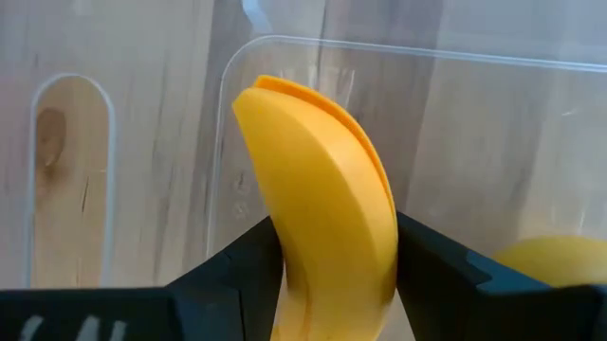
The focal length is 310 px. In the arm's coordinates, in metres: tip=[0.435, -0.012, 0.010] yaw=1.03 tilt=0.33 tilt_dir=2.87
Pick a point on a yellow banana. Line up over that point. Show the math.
Yellow banana: pixel (322, 162)
Spot straight below the gripper: (335, 224)
Gap right in the image ~ -0.004 m
Gap up in the image ~ 0.022 m
Image right, in the arm's axes = (cos(yaw), sin(yaw)) = (cos(1.03), sin(1.03)) = (0.515, 0.857)
Image up, in the arm's axes = (-sin(yaw), cos(yaw)) = (-0.857, 0.515)
Move = gap right * image right + gap up * image up = -0.004 * (0.515, 0.857) + 0.022 * (-0.857, 0.515) = (-0.021, 0.008) m
Goal = tip + move = (0.435, -0.012) + (-0.021, 0.008) = (0.414, -0.004) m
Distance to move = sqrt((-0.021)**2 + 0.008**2) = 0.022 m
Lined up before the move (within 0.02 m)? 0.022 >= 0.02, so no
